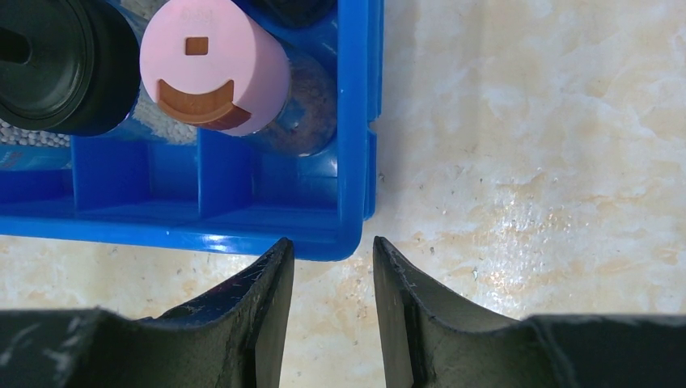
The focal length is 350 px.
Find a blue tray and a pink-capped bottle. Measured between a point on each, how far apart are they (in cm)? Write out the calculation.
Blue tray: at (213, 197), depth ≈ 19.4 cm
Pink-capped bottle: at (232, 81), depth ≈ 12.2 cm
Difference across the image ≈ 5.3 cm
Depth difference = 19.4 − 12.2 = 7.2 cm
Distance = √(difference across the image² + depth difference²) = √(5.3² + 7.2²) = 8.9 cm
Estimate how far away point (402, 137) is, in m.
0.22
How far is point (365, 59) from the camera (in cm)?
13.7
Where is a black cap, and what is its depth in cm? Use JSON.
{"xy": [69, 74], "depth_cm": 13.3}
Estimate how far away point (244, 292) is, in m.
0.09
